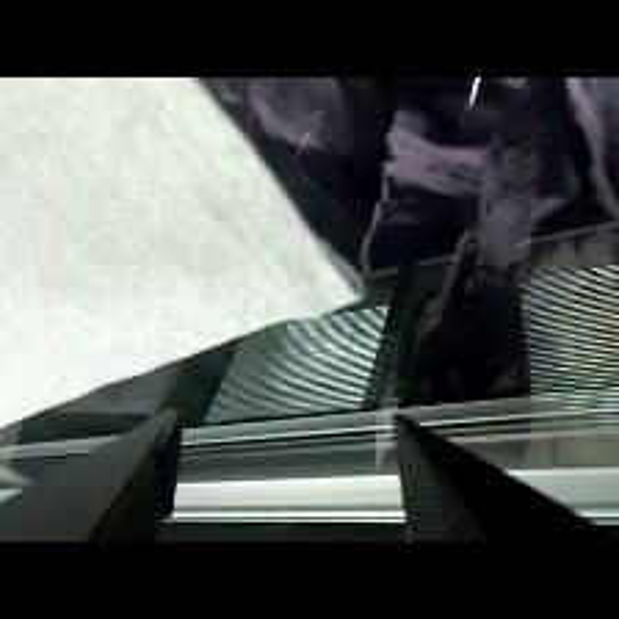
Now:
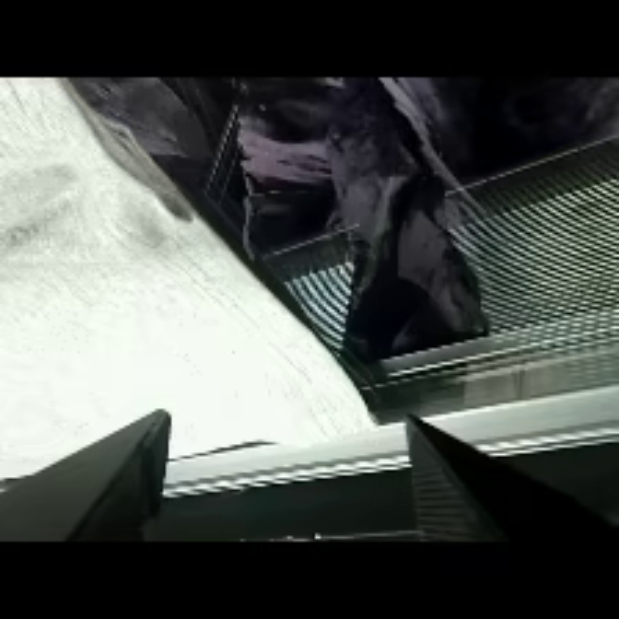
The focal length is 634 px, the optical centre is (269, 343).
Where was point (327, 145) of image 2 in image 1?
[485, 153]
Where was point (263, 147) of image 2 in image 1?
[414, 149]
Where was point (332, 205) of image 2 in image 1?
[472, 223]
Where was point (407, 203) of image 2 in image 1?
[556, 229]
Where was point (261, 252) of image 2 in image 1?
[376, 266]
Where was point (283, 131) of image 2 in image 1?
[442, 133]
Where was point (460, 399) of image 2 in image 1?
[552, 456]
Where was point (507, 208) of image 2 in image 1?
out of view
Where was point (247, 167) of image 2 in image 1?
[388, 169]
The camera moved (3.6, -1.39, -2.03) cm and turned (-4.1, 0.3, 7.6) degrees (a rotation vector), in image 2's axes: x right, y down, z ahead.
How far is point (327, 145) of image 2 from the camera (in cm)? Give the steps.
In image 1: (485, 153)
Lens distortion: small
With the camera's turn undone = (485, 153) rotated by (4.1, -0.3, -7.6) degrees = (456, 75)
Shift in x = 456 - 327 = 129 px
Pixels from centre = 456 - 269 = 187 px
Depth = (focal length · move right - pixels from centre · move ahead) / shift = (634 · 3.6 - 187 · (-2.03)) / 129 = (2282.4 - (-379.61)) / 129 = 2662.01 / 129 = 20.6 cm
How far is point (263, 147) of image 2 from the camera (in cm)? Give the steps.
In image 1: (414, 149)
Lens distortion: small
With the camera's turn undone = (414, 149) rotated by (4.1, -0.3, -7.6) degrees = (384, 81)
Shift in x = 384 - 263 = 121 px
Pixels from centre = 384 - 269 = 115 px
Depth = (focal length · move right - pixels from centre · move ahead) / shift = (634 · 3.6 - 115 · (-2.03)) / 121 = (2282.4 - (-233.45)) / 121 = 2515.85 / 121 = 20.8 cm
